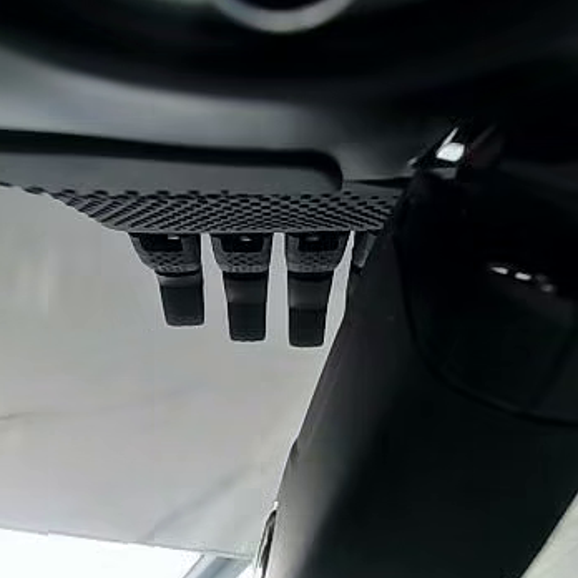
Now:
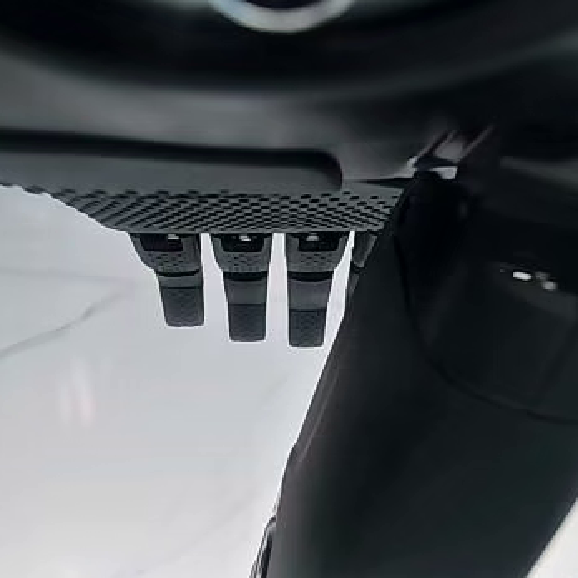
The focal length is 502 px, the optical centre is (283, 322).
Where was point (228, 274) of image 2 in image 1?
on the gripper
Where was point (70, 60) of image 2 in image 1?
on the gripper
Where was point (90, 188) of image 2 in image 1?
on the gripper
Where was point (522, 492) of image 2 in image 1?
on the gripper
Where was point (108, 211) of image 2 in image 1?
on the gripper
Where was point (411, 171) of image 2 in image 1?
on the gripper
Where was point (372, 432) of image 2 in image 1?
on the gripper
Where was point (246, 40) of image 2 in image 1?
on the gripper
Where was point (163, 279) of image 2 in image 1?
on the gripper
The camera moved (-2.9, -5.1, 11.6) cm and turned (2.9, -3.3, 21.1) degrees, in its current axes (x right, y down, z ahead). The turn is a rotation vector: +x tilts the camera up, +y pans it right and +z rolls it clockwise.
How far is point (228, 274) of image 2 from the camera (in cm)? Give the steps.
Match in image 1: it moves with the camera, so can't triangulate
Estimated depth: about 16.8 cm
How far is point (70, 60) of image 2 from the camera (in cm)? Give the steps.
Match in image 1: it moves with the camera, so can't triangulate
Estimated depth: about 4.8 cm
